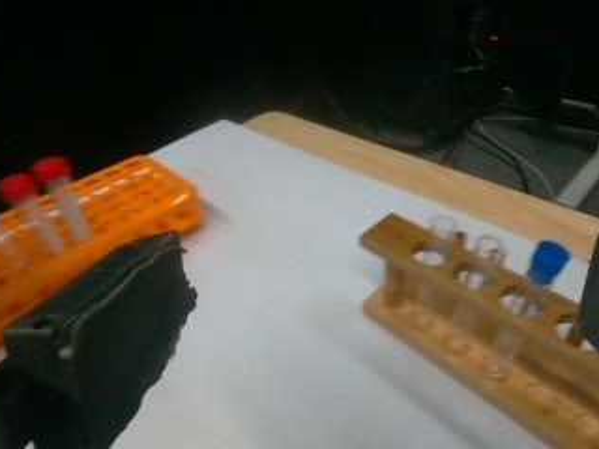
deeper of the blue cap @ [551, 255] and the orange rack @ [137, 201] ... the orange rack
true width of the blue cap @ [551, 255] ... 1.3cm
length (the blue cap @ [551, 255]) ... 2.1cm
